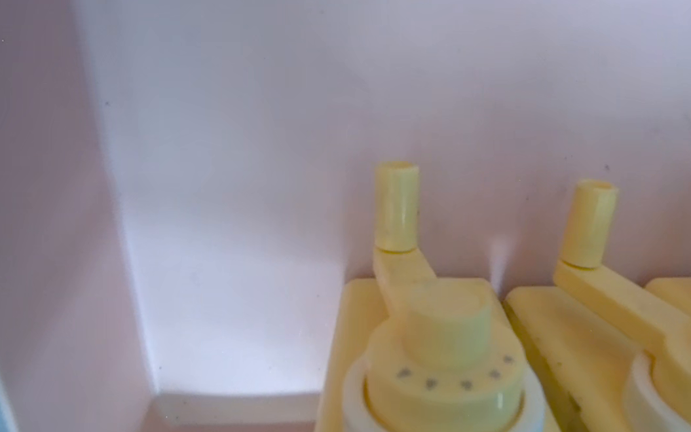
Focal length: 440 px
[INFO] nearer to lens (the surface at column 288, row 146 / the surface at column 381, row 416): surface at column 381, row 416
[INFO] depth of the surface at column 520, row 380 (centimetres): 6
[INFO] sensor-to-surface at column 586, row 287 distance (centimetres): 10
